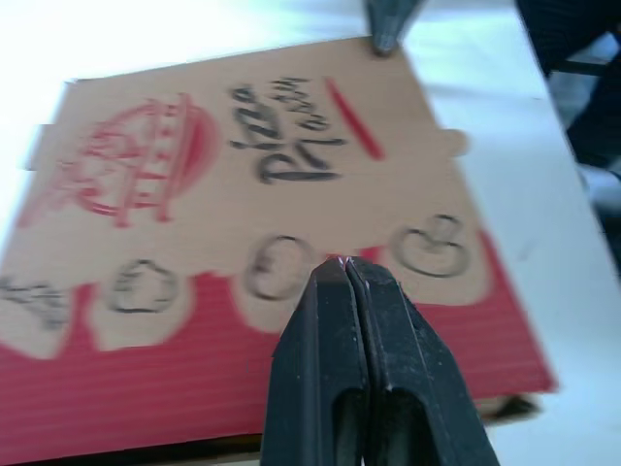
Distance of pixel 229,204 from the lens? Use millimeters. 143 millimeters
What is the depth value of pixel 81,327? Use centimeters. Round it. 12 centimeters
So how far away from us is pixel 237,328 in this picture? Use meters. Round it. 0.11 meters
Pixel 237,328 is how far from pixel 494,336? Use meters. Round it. 0.07 meters
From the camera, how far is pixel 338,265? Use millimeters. 88 millimeters
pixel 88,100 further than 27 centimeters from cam No
